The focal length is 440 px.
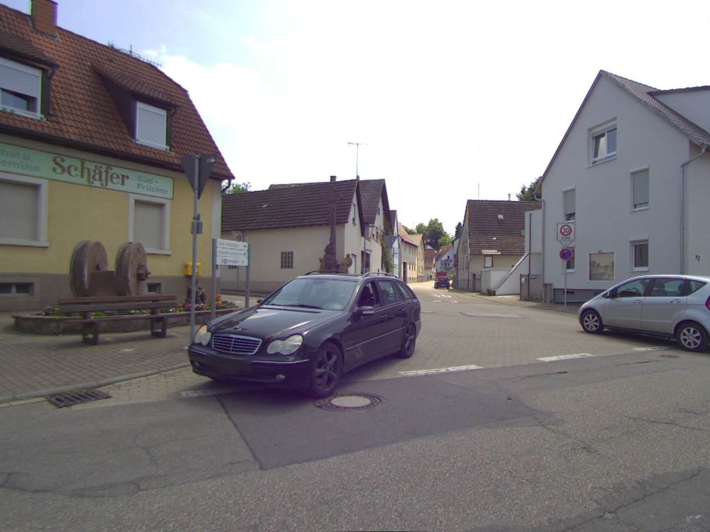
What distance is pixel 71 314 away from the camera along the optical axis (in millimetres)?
8904

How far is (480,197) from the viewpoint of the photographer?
47.1m

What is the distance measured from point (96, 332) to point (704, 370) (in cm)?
1067

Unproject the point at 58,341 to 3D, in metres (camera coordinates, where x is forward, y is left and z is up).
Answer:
(7.83, 5.04, -1.24)

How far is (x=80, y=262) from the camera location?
10032 mm

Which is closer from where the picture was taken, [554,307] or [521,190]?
[554,307]

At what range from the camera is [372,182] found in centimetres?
4517

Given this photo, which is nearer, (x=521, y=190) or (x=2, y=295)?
(x=2, y=295)

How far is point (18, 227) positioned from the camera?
41.5 feet

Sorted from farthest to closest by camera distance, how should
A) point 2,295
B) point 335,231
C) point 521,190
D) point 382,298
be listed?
point 521,190 > point 335,231 > point 2,295 > point 382,298

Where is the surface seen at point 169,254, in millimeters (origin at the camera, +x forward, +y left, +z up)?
(15627, 6378, 373)

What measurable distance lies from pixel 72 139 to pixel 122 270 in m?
5.36

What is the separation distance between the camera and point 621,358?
7.56 meters

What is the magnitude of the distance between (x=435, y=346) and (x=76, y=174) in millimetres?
11753

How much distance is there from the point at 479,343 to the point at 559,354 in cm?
157

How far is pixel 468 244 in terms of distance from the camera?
4285 centimetres

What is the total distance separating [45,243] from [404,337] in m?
11.1

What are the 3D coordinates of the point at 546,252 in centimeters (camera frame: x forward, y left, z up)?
(2446, -1103, 79)

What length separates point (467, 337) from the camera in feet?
31.6

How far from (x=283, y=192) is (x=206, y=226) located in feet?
43.0

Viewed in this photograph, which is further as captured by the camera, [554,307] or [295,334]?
[554,307]

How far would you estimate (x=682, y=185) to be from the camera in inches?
657

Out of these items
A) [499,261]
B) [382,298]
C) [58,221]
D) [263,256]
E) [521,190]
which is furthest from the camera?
[521,190]
